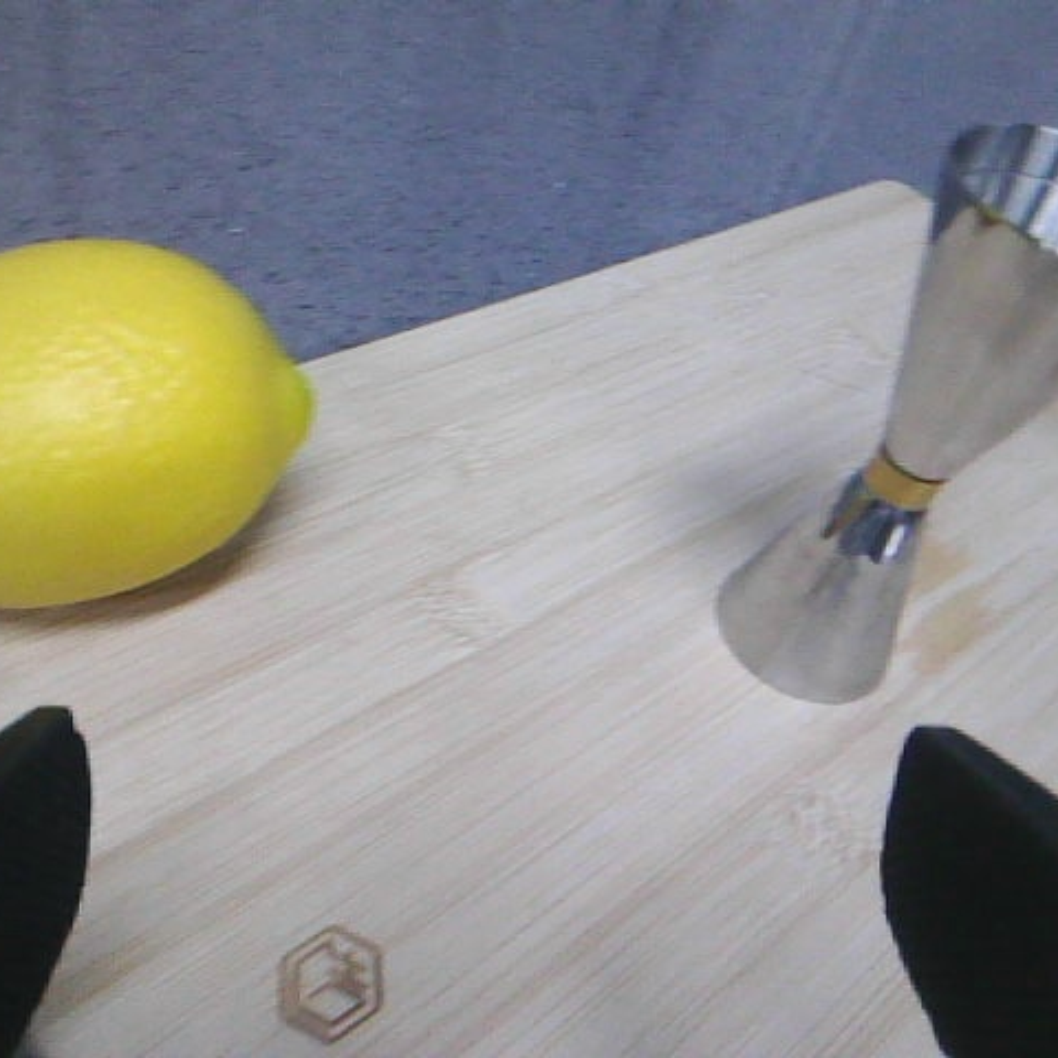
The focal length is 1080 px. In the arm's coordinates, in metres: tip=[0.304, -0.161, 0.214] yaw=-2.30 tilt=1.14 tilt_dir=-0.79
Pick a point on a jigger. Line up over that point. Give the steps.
Jigger: at (1039, 292)
Going straight down, the gripper lands at: (402, 1039)
Offset right in the picture ≈ 0.078 m
Offset up in the picture ≈ 0.079 m
Picture right, in the arm's axes = (cos(yaw), sin(yaw)) = (cos(-2.30), sin(-2.30)) = (-0.666, -0.746)
Picture up, in the arm's axes = (-sin(yaw), cos(yaw)) = (0.746, -0.666)
Move = offset right × picture right + offset up × picture up = 0.078 × (-0.666, -0.746) + 0.079 × (0.746, -0.666) = (0.007, -0.111) m
Target = tip + move = (0.304, -0.161) + (0.007, -0.111) = (0.311, -0.272) m
Length of the move = √(0.007² + (-0.111)²) = 0.111 m
Lined up to begin with (within 0.02 m)? 0.111 ≥ 0.02, so no
